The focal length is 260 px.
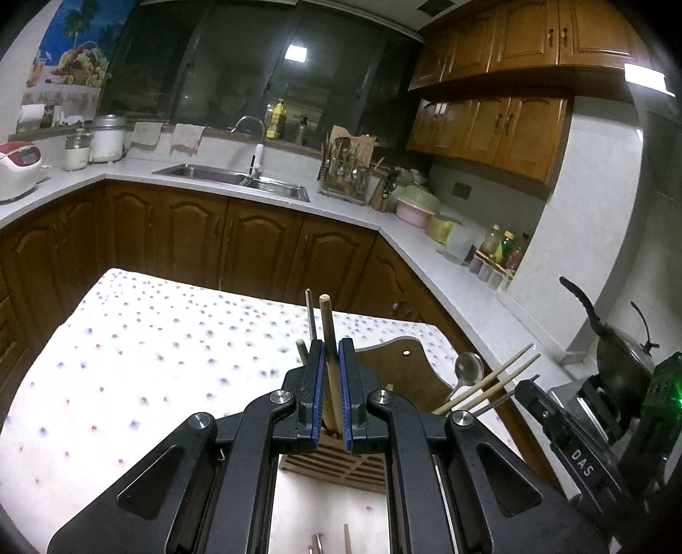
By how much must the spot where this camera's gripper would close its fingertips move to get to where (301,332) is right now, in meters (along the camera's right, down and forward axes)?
(-0.049, 0.059, 0.335)

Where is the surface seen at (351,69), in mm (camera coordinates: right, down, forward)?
(157, -1474, 1399)

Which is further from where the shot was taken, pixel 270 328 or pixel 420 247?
pixel 420 247

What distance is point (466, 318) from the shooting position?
59.7 centimetres

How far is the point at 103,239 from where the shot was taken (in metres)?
1.001

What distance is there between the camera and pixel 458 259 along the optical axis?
1053mm

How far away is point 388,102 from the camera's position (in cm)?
154.2

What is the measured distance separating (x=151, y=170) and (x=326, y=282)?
110.5cm

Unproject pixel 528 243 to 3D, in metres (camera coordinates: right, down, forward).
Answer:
(0.885, -0.160, 0.909)

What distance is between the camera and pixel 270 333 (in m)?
0.436

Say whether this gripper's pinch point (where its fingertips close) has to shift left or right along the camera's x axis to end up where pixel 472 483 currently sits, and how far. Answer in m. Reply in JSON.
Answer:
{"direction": "right", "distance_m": 0.034}

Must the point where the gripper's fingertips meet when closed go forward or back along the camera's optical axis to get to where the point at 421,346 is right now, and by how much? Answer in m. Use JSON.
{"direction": "forward", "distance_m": 0.085}

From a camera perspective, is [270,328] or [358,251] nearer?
[270,328]

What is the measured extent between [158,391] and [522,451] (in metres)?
0.611

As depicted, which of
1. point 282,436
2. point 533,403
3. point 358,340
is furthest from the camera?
point 358,340

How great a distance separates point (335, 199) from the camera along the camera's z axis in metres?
1.512

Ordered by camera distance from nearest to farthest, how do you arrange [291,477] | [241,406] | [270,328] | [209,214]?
1. [291,477]
2. [241,406]
3. [270,328]
4. [209,214]

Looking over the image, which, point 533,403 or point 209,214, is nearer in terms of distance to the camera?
point 533,403

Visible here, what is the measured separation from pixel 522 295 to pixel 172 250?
149.5 cm

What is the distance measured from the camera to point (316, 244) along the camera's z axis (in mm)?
1226

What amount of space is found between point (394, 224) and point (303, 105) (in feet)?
3.358

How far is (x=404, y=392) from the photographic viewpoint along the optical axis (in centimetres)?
23.3

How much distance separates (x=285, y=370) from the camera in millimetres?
376

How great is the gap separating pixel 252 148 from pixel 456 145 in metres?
1.168

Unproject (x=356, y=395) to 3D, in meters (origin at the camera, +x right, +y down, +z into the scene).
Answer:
(0.009, 0.038, 0.080)

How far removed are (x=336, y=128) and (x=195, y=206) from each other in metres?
0.920

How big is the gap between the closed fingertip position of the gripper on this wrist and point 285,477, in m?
0.214
